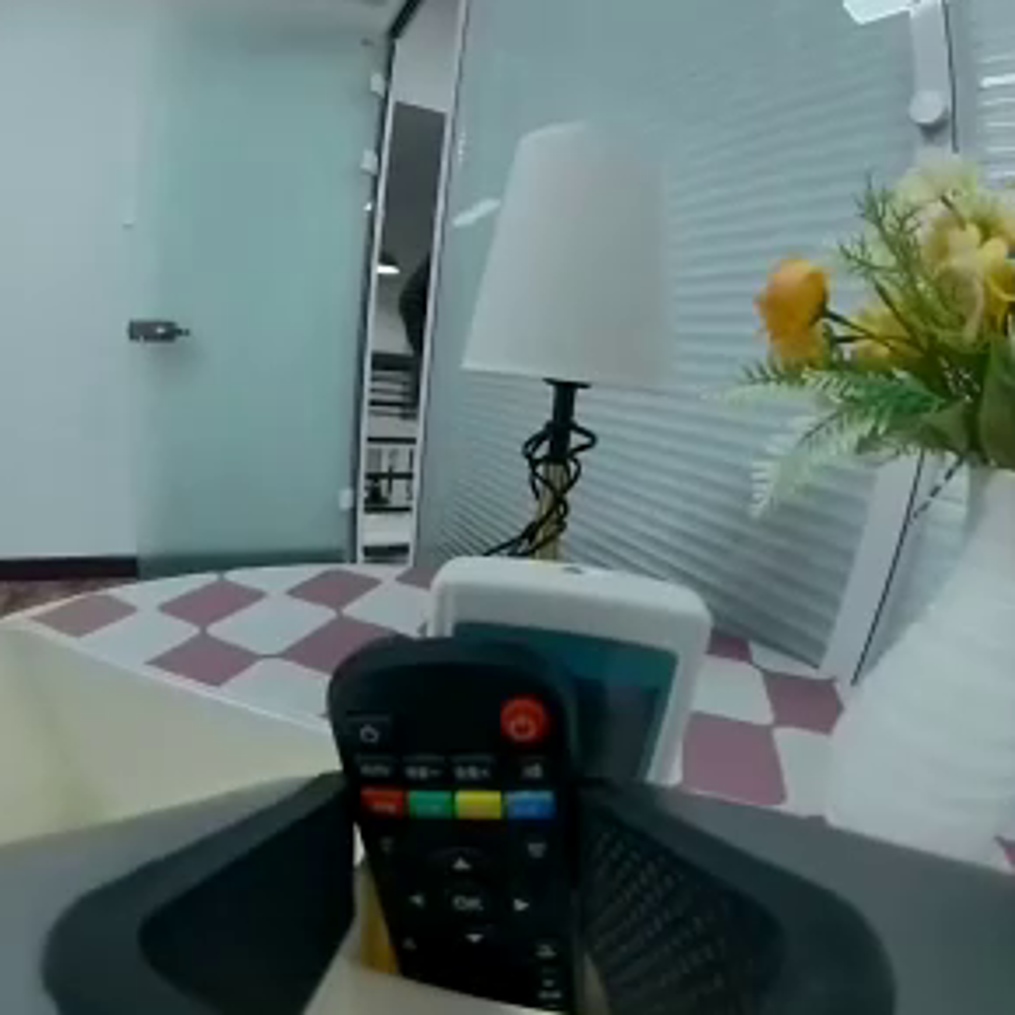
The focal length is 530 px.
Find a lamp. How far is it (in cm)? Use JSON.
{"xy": [568, 306], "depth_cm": 31.3}
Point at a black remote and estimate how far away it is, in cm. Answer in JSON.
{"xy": [453, 736], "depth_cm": 8.9}
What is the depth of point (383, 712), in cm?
9.0
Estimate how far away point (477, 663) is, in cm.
8.7
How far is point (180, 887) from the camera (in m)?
0.050
